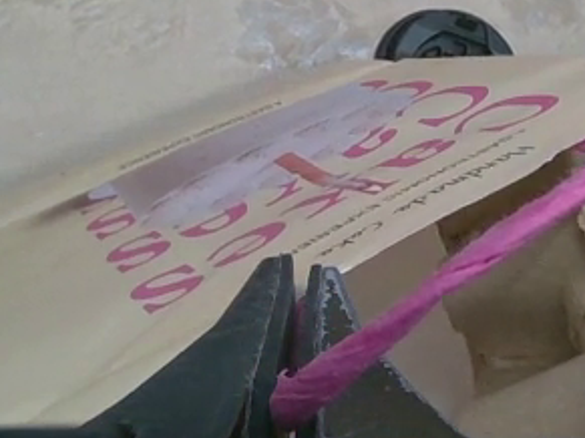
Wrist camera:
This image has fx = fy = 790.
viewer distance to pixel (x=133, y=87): 48.9 cm
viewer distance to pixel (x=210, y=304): 18.2 cm
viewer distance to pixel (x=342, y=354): 9.3 cm
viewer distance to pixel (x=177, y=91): 49.8 cm
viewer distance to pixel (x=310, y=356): 9.9 cm
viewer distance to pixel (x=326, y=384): 8.7 cm
